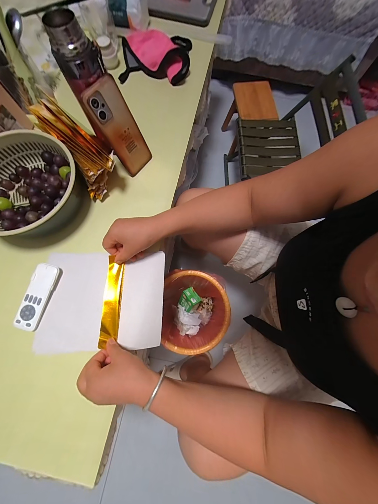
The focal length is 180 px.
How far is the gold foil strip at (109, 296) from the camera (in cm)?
36.8
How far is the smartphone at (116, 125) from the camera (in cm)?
37.5
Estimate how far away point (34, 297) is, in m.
0.359
